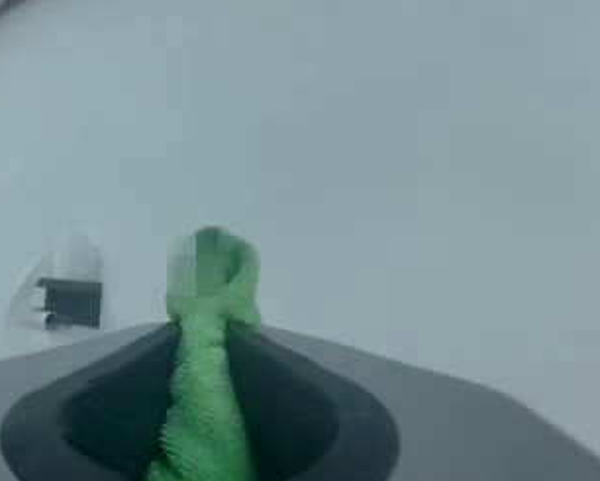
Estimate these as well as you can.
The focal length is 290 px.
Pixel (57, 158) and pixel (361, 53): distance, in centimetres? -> About 85.7 cm, straight-line.
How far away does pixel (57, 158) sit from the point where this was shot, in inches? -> Looks like 24.8 in.
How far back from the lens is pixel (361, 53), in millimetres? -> Its depth is about 596 mm.
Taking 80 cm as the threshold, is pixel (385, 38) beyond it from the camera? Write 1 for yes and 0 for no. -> 0
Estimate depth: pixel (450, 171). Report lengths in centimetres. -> I'd say 54.8 cm.
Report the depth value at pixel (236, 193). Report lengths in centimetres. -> I'd say 57.7 cm.
